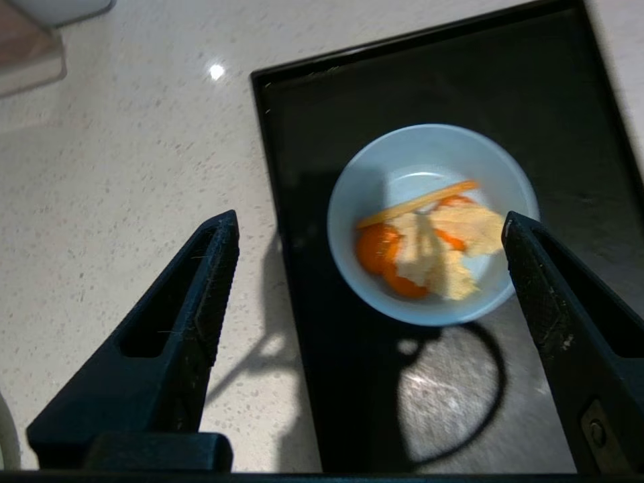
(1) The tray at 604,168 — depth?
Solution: 30.3 centimeters.
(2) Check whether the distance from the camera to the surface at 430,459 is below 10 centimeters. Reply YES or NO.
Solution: NO.
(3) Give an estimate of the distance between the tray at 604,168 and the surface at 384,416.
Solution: 23.6 centimeters.
